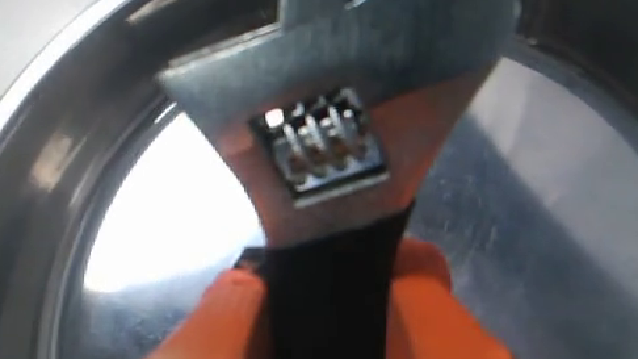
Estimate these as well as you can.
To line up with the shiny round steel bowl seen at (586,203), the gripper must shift right.
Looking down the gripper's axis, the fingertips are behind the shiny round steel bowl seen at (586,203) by fifty-five millimetres.
